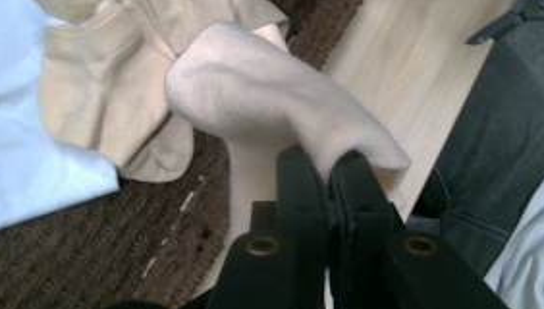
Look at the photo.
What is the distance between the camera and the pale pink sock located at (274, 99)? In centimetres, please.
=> 11.8 cm
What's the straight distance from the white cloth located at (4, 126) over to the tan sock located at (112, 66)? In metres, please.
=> 0.086 m
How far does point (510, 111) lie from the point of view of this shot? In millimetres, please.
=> 467 mm
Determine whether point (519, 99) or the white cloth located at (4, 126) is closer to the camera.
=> The white cloth located at (4, 126)
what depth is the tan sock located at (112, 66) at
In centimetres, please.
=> 26.0 cm
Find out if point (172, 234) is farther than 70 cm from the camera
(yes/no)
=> No
